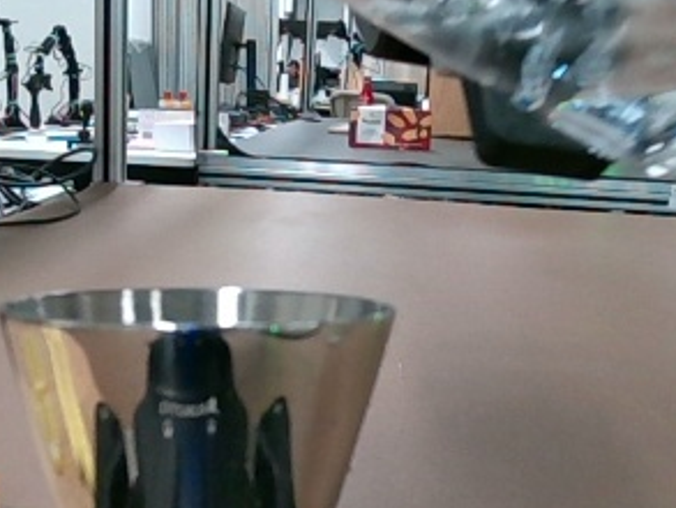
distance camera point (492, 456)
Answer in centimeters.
41.3
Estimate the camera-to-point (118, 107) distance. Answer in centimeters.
128.3
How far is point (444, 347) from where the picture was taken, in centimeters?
58.1
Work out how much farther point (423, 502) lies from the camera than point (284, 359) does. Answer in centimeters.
26.9
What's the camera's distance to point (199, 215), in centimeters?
106.3
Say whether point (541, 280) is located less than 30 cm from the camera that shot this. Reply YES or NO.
NO
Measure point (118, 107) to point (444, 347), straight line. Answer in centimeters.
84.6
